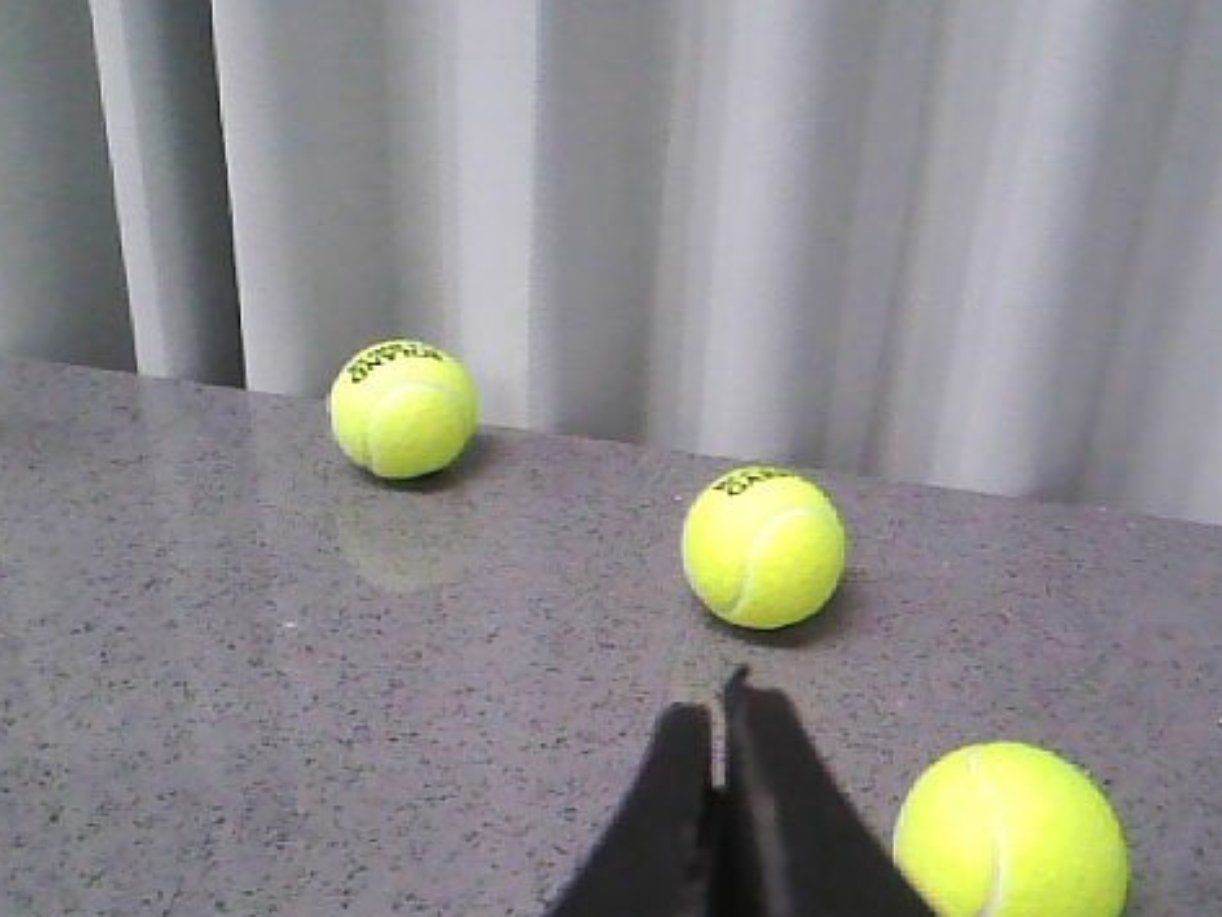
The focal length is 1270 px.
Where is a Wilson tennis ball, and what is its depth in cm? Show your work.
Location: (405, 397)
Opposite edges: (330, 409), (477, 409)
Size in the image = 477 - 330 = 147 px
Actual size ≈ 6.8 cm
Distance = focal length × actual size / size in the image = 1270 × 6.8 / 147 = 58.7 cm
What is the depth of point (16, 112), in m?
0.677
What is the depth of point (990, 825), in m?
0.357
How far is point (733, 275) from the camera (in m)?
0.653
